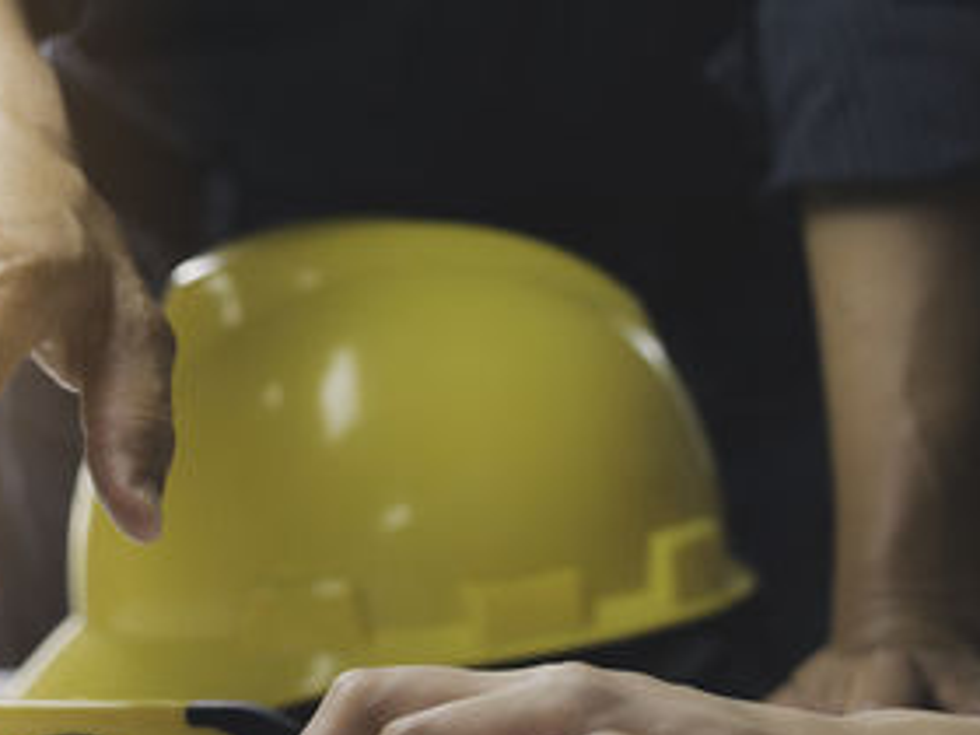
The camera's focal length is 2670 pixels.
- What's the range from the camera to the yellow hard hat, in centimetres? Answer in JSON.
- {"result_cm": 117.9}
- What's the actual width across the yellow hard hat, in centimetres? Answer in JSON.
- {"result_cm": 20.3}
